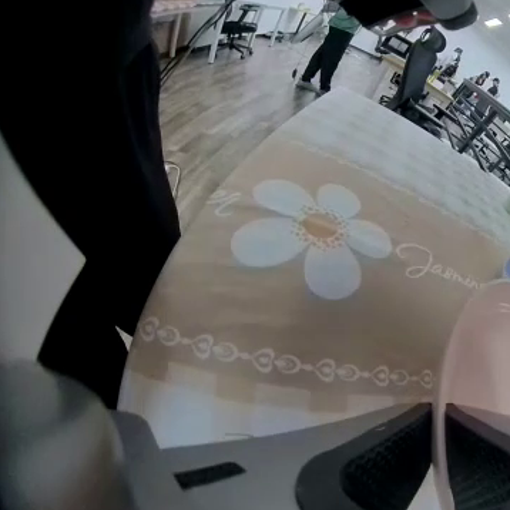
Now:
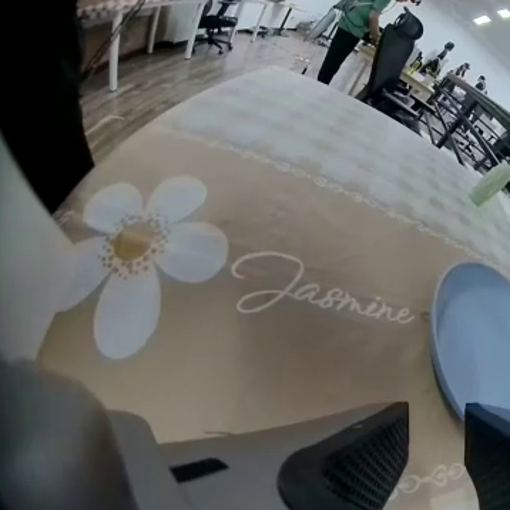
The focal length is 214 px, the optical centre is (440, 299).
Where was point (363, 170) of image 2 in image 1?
[439, 189]
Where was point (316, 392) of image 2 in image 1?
[452, 323]
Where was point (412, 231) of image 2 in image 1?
[476, 235]
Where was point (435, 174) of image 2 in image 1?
[479, 189]
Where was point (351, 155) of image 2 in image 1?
[428, 177]
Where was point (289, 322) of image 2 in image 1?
[433, 285]
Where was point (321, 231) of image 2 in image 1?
[432, 233]
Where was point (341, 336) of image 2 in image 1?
[457, 296]
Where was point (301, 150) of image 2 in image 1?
[400, 172]
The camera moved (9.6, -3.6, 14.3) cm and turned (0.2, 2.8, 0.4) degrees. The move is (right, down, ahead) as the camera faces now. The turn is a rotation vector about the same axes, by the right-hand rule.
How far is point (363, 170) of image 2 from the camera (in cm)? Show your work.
Match in image 1: (439, 189)
Lens distortion: too large to triangulate
Depth: about 30.2 cm
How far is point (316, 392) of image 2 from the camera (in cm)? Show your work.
Match in image 1: (452, 323)
Lens distortion: too large to triangulate
Depth: about 14.1 cm
